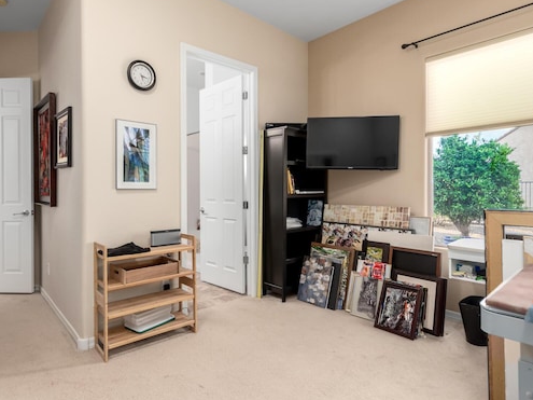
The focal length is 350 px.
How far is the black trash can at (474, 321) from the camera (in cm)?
253.7
